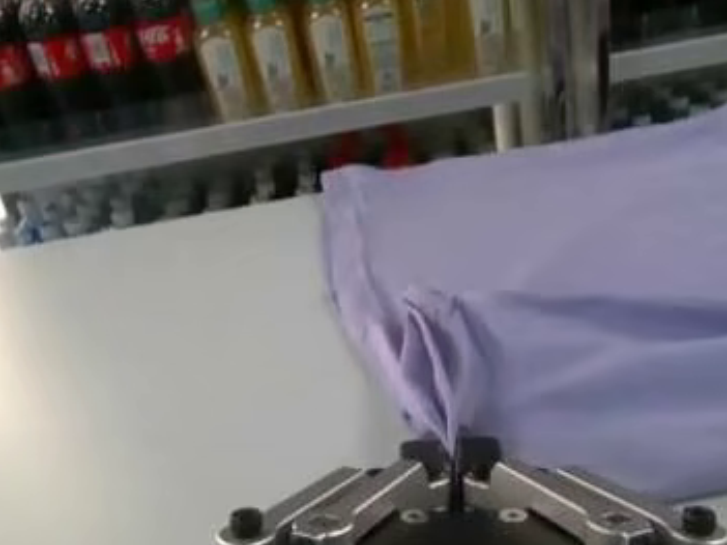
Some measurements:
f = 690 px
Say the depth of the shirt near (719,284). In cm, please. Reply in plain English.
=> It's about 29.6cm away.
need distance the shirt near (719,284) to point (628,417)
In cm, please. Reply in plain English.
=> Straight line: 9.5cm.
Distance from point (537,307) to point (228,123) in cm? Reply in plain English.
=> roughly 74.0cm
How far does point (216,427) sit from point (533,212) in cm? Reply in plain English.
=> Around 21.4cm, point to point.
